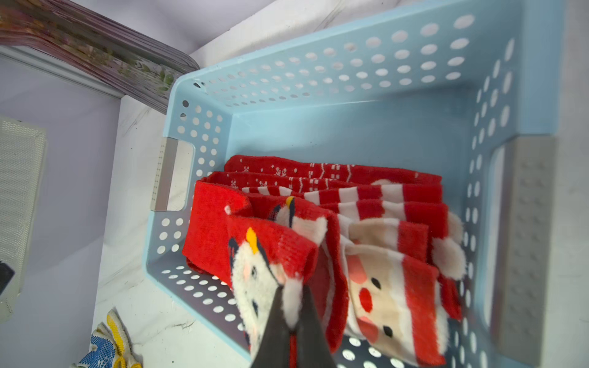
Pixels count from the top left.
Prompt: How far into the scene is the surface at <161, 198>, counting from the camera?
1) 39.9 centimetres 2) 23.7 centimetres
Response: 2

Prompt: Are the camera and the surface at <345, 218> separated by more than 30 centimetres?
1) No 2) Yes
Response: 1

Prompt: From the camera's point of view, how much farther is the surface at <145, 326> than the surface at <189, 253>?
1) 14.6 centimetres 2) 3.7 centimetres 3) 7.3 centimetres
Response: 1

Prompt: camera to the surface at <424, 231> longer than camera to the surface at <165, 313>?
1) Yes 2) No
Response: 2

